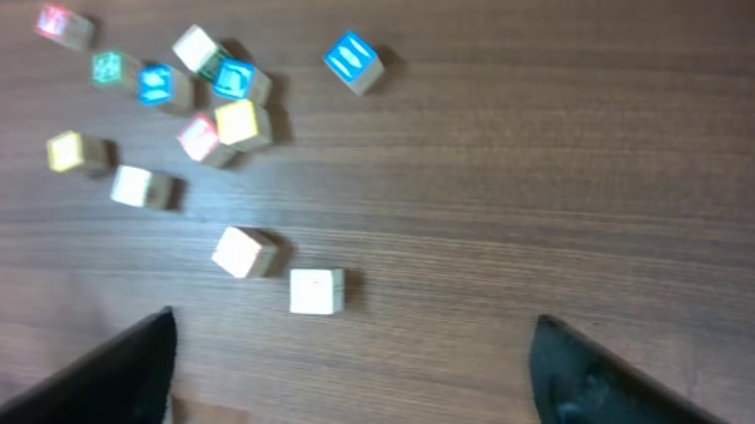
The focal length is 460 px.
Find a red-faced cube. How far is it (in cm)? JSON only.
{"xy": [209, 151], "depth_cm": 35.9}
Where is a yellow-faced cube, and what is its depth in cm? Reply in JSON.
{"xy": [242, 119], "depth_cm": 35.5}
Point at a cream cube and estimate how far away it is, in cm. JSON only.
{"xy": [316, 283], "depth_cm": 31.8}
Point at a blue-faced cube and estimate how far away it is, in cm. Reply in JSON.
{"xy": [350, 58], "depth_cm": 34.1}
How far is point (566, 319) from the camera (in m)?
0.299
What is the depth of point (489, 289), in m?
0.314
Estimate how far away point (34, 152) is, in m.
0.446
